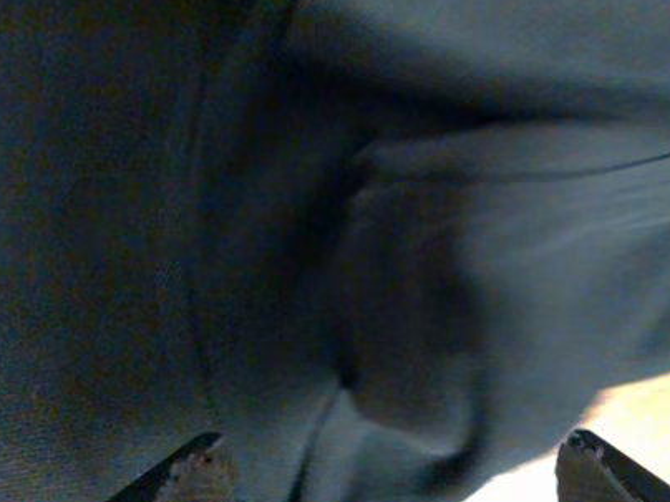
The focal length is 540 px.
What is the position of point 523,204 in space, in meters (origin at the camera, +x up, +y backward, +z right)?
(0.013, -0.145, 0.052)

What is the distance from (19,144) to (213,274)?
58 millimetres

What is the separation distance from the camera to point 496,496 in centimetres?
15.9

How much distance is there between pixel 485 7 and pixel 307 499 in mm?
138

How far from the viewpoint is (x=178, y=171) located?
5.78 inches

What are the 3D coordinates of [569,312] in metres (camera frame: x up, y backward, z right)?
(-0.017, -0.147, 0.067)

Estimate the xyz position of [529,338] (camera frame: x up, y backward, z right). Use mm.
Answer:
(-24, -141, 53)

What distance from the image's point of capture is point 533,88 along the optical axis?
147 millimetres

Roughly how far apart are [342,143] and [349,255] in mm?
30

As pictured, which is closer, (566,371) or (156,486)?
(156,486)

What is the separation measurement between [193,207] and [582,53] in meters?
0.117

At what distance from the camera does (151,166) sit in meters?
0.147

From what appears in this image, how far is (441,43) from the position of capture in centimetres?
14.0

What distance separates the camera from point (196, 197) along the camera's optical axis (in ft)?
0.481

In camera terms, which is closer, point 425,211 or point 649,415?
point 425,211

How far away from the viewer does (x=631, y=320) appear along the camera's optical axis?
0.507 feet

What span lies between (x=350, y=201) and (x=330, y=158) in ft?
0.042

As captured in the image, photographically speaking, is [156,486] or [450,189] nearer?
[156,486]

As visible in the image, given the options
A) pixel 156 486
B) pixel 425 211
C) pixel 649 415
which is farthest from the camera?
pixel 649 415

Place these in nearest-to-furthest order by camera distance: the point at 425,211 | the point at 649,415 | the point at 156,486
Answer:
1. the point at 156,486
2. the point at 425,211
3. the point at 649,415

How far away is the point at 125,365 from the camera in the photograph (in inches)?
5.73

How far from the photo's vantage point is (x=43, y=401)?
14.6 centimetres

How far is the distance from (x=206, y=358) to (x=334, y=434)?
3.9cm
